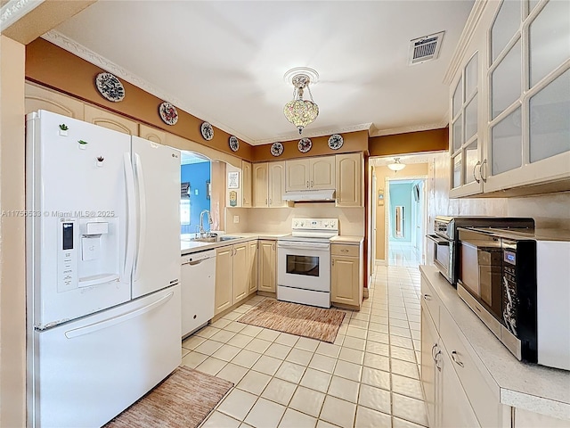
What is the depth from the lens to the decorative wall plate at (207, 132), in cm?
309.9
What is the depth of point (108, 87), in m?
2.01
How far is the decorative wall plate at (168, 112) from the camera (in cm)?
252.9
